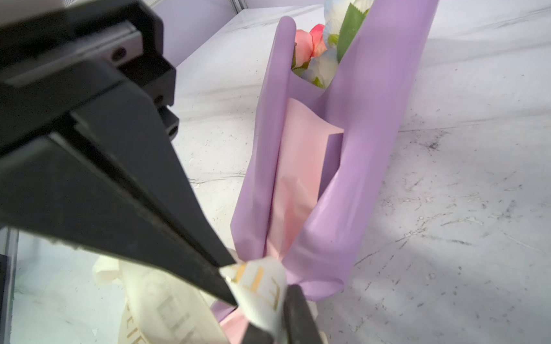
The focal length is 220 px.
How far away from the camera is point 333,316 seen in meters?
0.161

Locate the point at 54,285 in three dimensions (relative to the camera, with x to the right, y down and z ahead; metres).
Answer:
(-0.287, 0.139, 0.286)

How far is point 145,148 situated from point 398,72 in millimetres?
136

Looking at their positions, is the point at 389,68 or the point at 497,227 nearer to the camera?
the point at 389,68

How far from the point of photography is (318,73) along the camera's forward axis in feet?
0.776

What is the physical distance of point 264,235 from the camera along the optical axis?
15.1 cm

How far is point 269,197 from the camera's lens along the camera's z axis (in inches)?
6.25

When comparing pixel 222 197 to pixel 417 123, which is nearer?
pixel 417 123

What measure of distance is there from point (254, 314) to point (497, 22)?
1.300 ft

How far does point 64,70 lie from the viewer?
6.3 centimetres

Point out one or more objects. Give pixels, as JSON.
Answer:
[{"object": "green leaf", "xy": [349, 34]}]

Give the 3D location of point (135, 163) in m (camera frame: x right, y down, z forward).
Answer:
(-0.042, -0.002, 0.065)

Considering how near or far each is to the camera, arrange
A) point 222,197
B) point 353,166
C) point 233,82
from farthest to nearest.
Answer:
point 233,82 > point 222,197 > point 353,166

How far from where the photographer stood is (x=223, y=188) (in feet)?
0.897

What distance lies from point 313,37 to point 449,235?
0.254 metres

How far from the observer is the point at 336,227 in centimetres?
12.2

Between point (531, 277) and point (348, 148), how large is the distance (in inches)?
5.66

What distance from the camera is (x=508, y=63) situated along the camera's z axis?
0.224m
